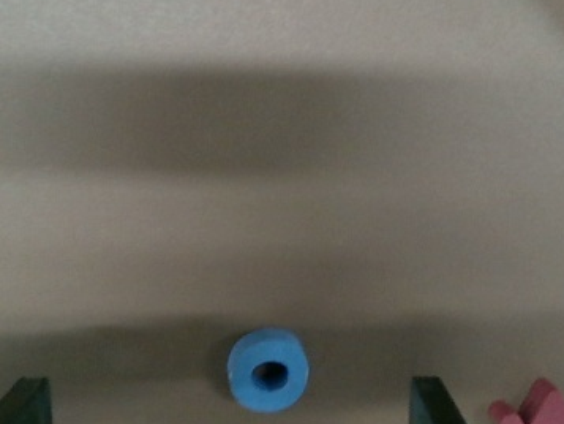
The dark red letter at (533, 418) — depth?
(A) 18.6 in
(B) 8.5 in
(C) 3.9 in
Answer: (B) 8.5 in
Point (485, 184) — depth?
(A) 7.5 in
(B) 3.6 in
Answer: (A) 7.5 in
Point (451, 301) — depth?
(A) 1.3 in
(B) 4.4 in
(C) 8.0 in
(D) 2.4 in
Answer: (C) 8.0 in
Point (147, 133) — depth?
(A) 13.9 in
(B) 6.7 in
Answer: (B) 6.7 in
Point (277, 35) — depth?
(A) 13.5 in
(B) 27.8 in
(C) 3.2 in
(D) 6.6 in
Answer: (D) 6.6 in
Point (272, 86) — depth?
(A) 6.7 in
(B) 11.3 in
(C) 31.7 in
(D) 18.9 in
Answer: (A) 6.7 in
